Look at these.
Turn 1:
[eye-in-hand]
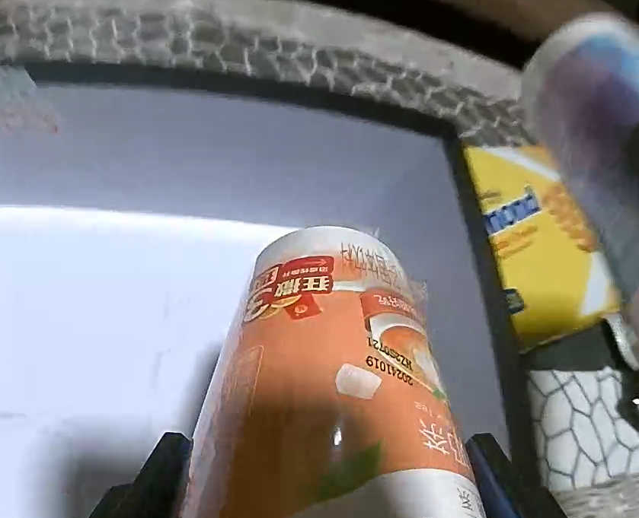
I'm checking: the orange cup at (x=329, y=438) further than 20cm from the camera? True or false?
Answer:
False.
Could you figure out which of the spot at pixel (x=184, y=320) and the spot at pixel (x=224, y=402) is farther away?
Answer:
The spot at pixel (x=184, y=320).
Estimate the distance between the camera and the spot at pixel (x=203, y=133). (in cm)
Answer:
~24.8cm.
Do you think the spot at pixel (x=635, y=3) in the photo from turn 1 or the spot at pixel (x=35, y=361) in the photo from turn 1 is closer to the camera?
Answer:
The spot at pixel (x=35, y=361) in the photo from turn 1.
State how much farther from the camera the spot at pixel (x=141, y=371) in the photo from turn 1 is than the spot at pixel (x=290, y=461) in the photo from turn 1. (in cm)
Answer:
~17.0cm.
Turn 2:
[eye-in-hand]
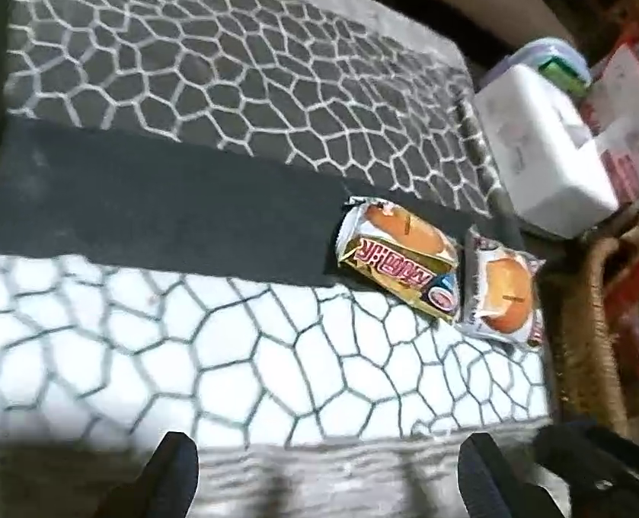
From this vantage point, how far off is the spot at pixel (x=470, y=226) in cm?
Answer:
~37.9cm.
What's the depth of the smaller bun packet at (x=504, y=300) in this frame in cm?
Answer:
~33.5cm.
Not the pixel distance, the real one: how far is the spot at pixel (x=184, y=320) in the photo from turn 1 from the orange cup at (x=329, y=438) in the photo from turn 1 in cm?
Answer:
~20.6cm.
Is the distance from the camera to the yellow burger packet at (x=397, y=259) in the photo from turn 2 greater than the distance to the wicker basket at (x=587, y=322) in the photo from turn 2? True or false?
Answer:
False.
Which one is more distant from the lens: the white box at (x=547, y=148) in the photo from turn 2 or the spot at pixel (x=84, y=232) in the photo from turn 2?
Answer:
The white box at (x=547, y=148) in the photo from turn 2.
